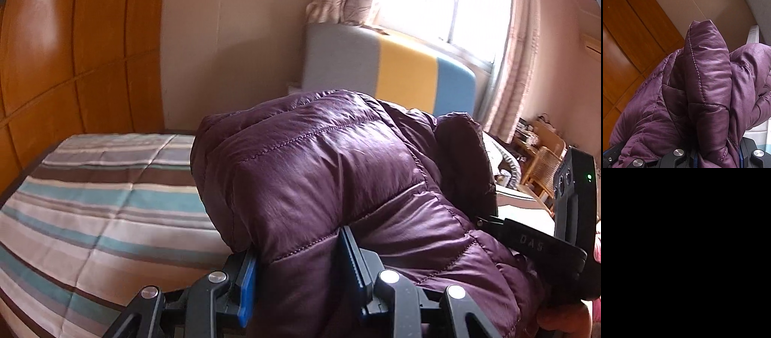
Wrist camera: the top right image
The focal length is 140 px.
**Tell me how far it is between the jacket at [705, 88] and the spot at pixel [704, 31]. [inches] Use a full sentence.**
distance from the jacket at [705, 88] to the spot at pixel [704, 31] is roughly 1.7 inches

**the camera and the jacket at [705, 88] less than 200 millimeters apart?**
Yes.

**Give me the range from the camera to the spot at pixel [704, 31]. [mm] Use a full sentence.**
Seen from the camera, the spot at pixel [704, 31] lies at a depth of 94 millimeters.

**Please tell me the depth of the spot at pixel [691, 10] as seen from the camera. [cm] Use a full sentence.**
The estimated depth of the spot at pixel [691, 10] from the camera is 134.5 centimeters.

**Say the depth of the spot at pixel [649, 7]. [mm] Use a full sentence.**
The camera is separated from the spot at pixel [649, 7] by 1373 millimeters.

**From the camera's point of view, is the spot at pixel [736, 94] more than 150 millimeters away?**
No.

